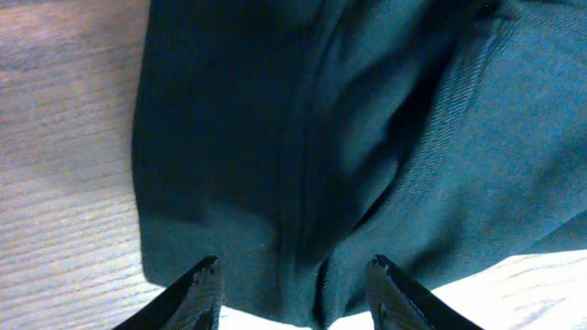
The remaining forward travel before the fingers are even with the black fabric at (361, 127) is 1.8 inches.
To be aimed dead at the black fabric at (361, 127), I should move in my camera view up.
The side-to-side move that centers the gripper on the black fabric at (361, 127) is 1.1 inches right.
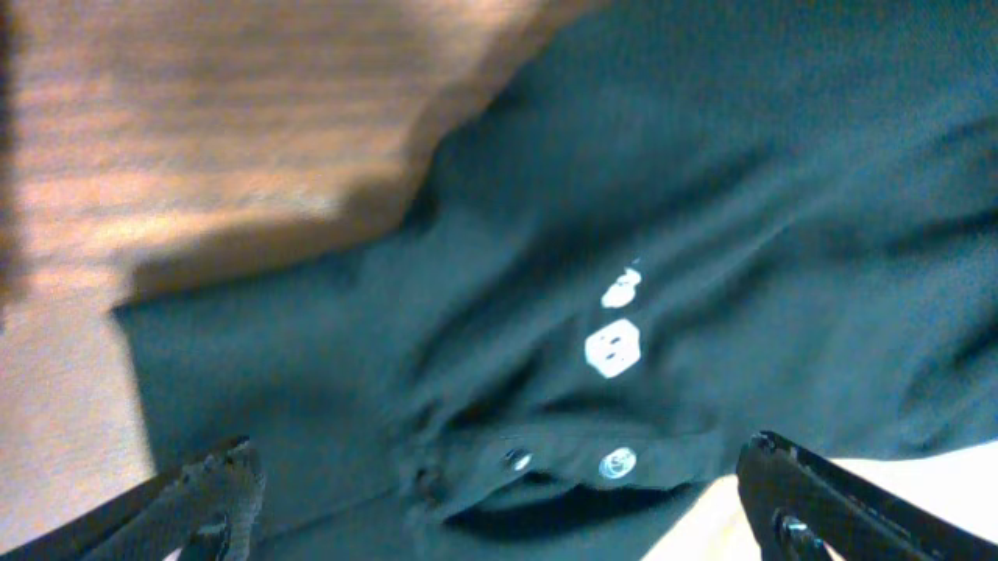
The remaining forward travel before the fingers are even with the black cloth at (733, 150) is 6.6 inches.
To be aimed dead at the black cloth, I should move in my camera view up.
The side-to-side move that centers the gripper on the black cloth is 4.3 inches right.
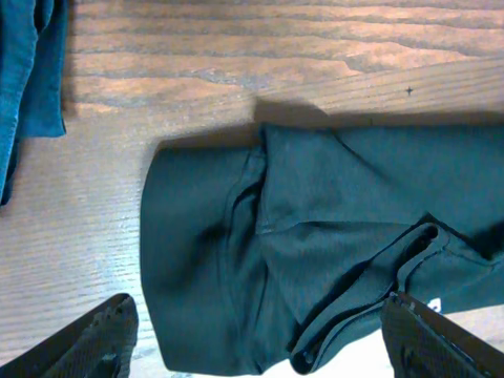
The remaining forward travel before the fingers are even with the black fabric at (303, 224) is 5.6 inches.
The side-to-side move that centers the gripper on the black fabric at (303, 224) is 1.3 inches right.
